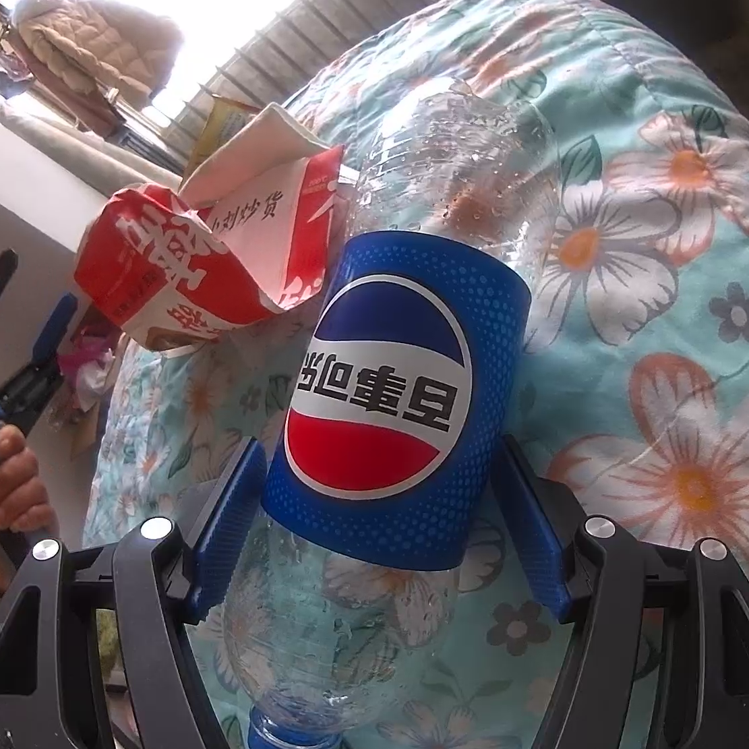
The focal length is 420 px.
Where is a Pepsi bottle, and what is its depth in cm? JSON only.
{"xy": [339, 603], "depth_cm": 13.0}
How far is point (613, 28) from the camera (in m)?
0.15
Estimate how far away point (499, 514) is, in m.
0.11
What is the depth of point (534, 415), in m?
0.12
